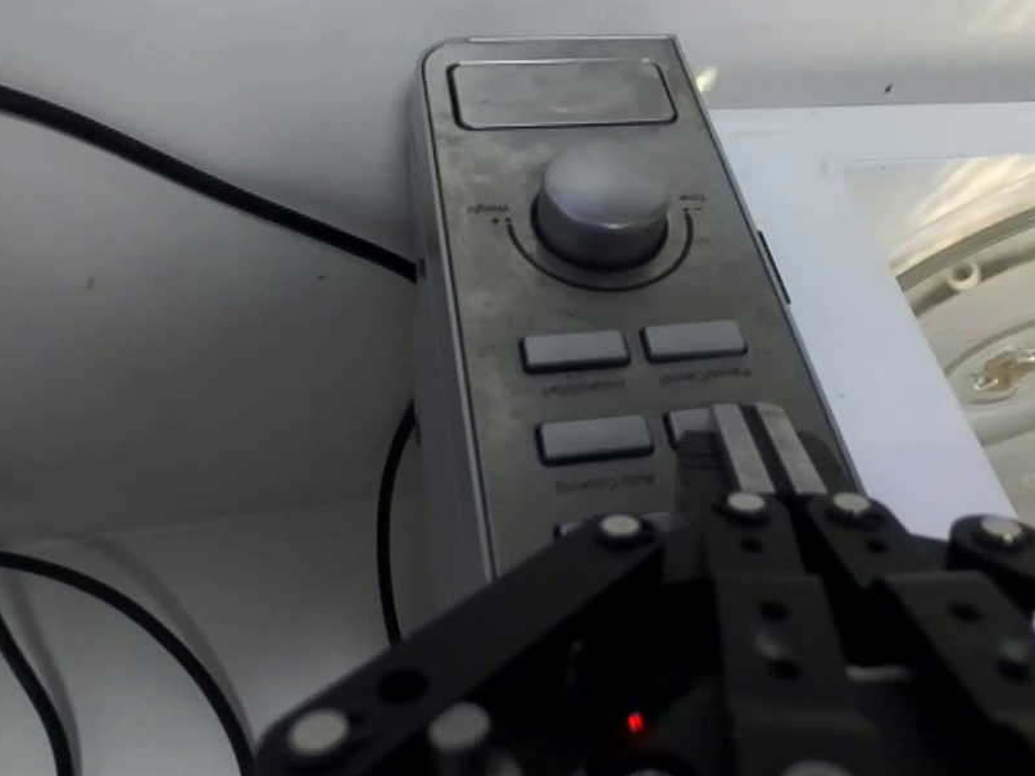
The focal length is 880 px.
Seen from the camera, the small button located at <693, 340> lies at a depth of 193 mm.
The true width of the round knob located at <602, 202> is 30 mm.
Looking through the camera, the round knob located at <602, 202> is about 202 mm away.
